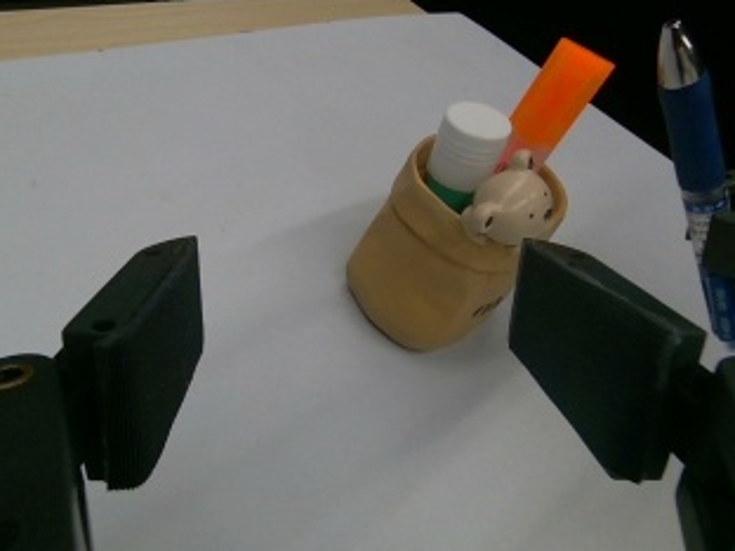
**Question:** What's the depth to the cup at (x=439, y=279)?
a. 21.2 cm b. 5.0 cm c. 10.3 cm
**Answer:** a. 21.2 cm

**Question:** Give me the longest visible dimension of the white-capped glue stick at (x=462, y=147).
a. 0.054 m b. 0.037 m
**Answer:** b. 0.037 m

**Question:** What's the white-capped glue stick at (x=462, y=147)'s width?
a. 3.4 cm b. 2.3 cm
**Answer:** b. 2.3 cm

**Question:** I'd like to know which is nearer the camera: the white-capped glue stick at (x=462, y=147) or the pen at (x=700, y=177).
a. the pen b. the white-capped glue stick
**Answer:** a. the pen

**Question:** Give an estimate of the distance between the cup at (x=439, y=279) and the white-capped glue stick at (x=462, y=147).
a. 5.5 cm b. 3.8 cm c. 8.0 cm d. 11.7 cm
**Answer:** a. 5.5 cm

